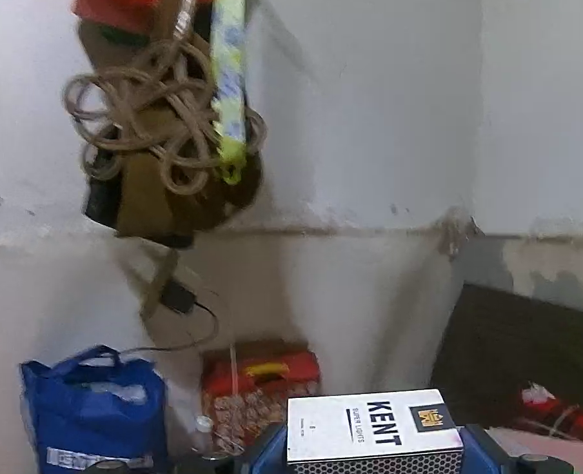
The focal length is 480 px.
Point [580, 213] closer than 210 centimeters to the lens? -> Yes
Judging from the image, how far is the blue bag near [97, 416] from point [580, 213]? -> 108.4 centimeters
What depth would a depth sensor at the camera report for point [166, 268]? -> 83.7 centimeters
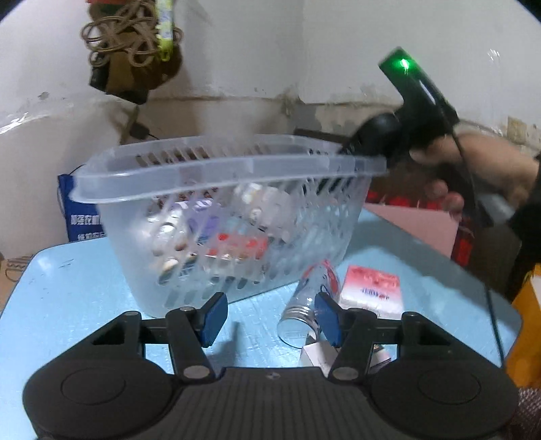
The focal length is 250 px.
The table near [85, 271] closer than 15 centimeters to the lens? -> No
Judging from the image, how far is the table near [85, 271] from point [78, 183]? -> 15.9 centimeters
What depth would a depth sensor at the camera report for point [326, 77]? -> 101.0 centimeters
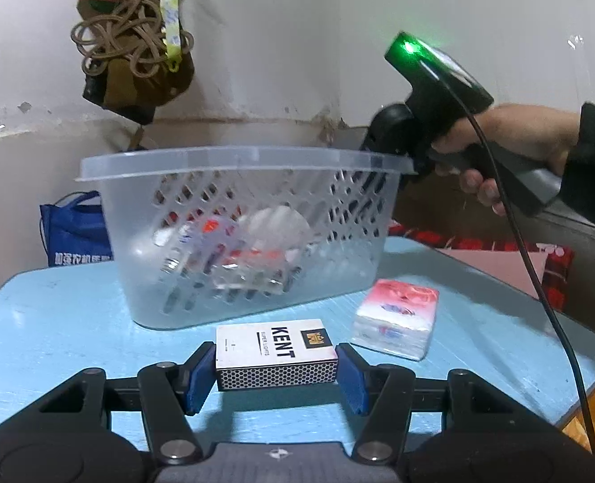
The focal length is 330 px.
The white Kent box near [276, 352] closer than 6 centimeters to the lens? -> No
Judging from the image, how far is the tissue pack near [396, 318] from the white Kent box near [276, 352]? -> 9.7 centimeters
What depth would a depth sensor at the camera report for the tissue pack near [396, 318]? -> 20.0 centimeters
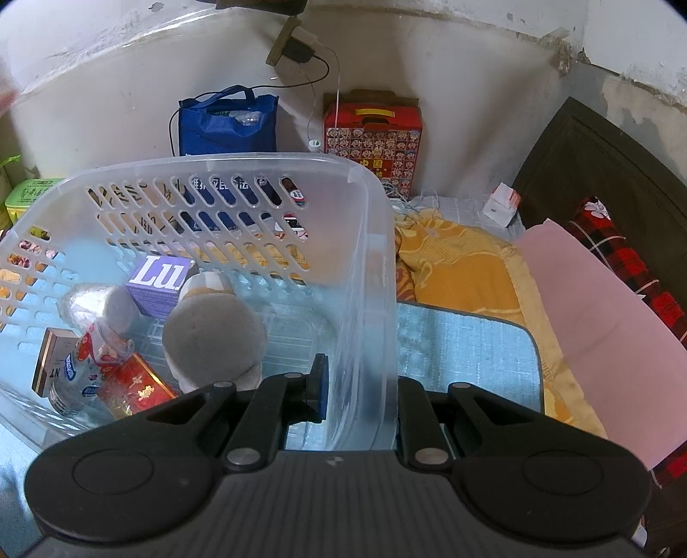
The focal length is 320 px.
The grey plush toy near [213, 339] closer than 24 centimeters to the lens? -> Yes
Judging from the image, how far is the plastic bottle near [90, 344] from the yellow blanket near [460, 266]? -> 55.9 centimeters
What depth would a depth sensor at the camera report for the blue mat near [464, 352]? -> 22.5 centimeters
